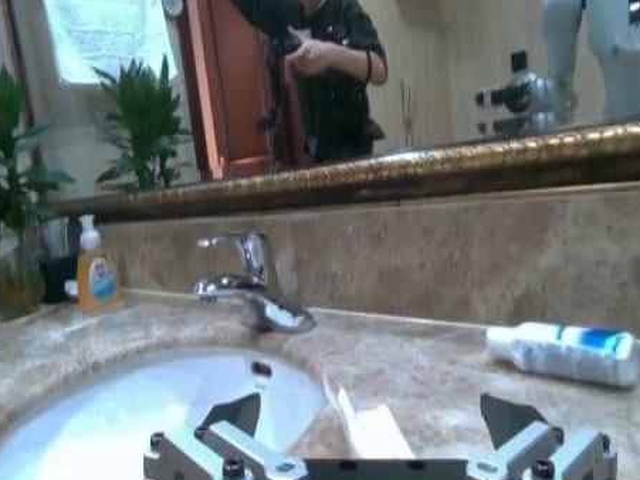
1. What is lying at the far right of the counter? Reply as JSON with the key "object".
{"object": "white and blue bottle"}
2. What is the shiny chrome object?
It is a faucet.
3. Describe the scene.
A bathroom counter with a brown stone surface holds a white sink and several items, with a leafy plant at the left. A large mirror in an ornate gold frame hangs above it, reflecting a person in dark clothes and part of a robot. Gripper jaws are visible along the bottom edge.
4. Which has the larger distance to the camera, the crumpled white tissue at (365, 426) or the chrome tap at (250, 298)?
the chrome tap
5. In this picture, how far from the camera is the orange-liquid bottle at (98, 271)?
about 107.3 cm
